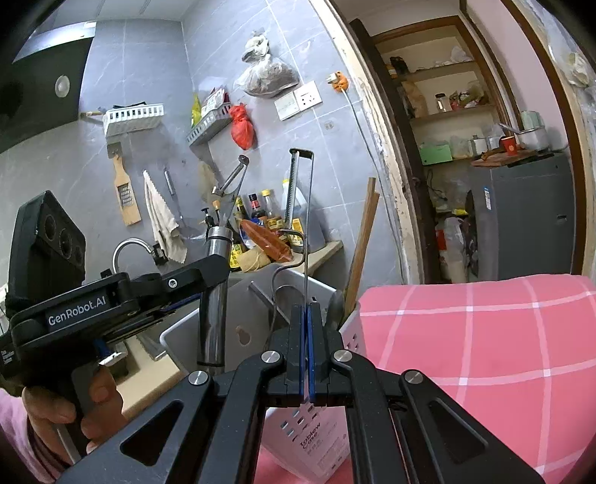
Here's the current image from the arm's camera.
Between pixel column 144, row 190 and the pink checked cloth near column 480, row 344, the greater distance from the camera belongs to pixel column 144, row 190.
Comparing how far pixel column 335, row 449 and pixel column 432, row 151 are from the camera, the nearer is pixel column 335, row 449.
Looking at pixel column 499, row 228 and pixel column 408, row 366, the camera sits closer to pixel column 408, row 366.
